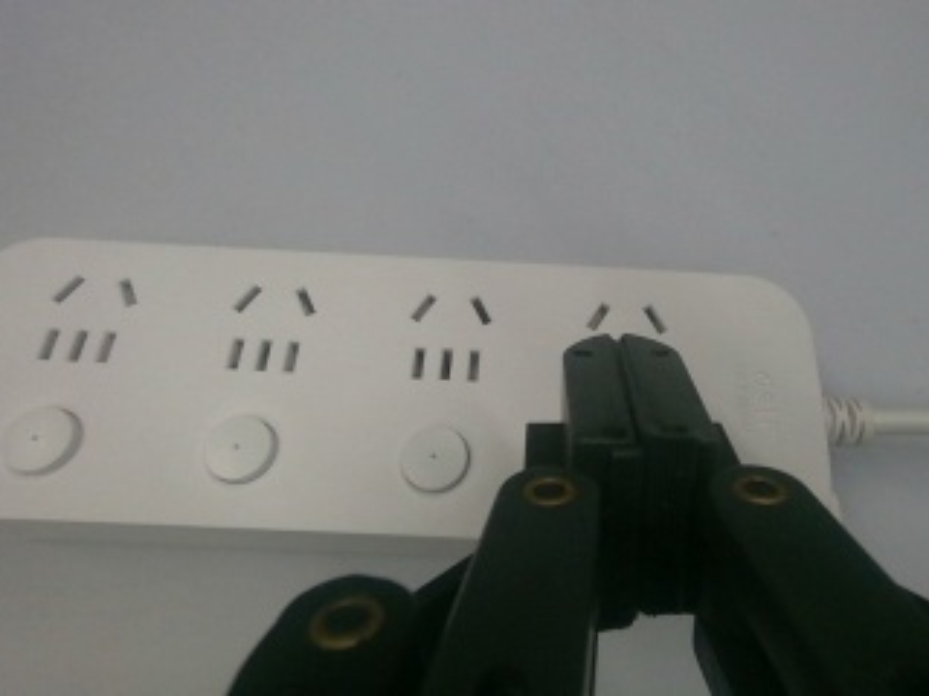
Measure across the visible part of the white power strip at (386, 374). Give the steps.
True size ~ 6.5 cm
Edges: (379, 534), (392, 259)
Apparent size = sqrt((392 - 379)**2 + (534 - 259)**2) = 275 px
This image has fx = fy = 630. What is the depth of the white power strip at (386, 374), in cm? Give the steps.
Distance from the camera = focal length * true size / apparent size = 630 * 6.5 / 275 = 14.9 cm
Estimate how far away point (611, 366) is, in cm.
9.4
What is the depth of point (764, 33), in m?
0.238
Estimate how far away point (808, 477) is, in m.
0.138
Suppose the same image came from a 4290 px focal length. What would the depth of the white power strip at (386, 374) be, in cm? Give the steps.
Distance from the camera = focal length * true size / apparent size = 4290 * 6.5 / 275 = 101.4 cm
